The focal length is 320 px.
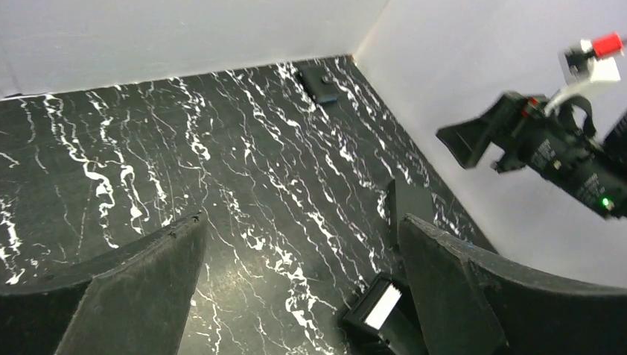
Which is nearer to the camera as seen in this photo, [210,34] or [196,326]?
[196,326]

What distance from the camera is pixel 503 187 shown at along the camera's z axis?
30.05 inches

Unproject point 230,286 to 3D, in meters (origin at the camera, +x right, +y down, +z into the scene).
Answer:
(-0.129, 0.168, 0.494)

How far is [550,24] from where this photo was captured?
609 millimetres

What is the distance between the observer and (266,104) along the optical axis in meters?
0.716

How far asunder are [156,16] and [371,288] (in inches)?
22.96

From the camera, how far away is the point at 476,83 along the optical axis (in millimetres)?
738

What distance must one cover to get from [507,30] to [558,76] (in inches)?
5.35

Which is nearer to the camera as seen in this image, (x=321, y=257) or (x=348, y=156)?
(x=321, y=257)

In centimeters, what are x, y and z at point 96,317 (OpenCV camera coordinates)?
(-4.9, 3.2, 7.1)

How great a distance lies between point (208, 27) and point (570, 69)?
1.849 ft

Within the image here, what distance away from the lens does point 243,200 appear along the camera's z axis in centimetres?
57.6

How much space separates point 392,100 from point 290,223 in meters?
0.517

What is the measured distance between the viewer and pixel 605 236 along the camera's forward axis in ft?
2.123

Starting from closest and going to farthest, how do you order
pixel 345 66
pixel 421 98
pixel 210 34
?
pixel 210 34
pixel 421 98
pixel 345 66

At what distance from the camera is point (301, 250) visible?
1.881 feet

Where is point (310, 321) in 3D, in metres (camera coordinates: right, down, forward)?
(-0.005, 0.233, 0.516)

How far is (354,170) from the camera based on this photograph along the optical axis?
72.6 centimetres

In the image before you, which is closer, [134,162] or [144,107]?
[134,162]

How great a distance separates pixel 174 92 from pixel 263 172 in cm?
23.8

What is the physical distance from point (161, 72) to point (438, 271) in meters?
0.665

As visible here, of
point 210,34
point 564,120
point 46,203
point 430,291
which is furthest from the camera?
point 210,34

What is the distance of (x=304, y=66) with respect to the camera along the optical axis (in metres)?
0.840
